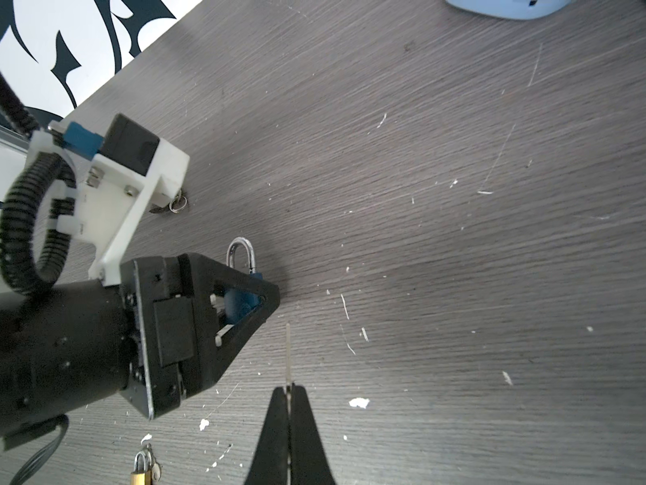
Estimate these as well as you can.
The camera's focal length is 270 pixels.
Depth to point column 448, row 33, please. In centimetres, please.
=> Approx. 21.7 cm
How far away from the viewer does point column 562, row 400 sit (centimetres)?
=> Approx. 14.6 cm
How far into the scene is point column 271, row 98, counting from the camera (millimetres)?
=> Approx. 277 mm
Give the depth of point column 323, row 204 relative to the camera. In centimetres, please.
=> Approx. 22.3 cm
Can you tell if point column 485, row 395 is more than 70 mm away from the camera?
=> Yep
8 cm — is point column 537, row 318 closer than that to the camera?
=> Nope
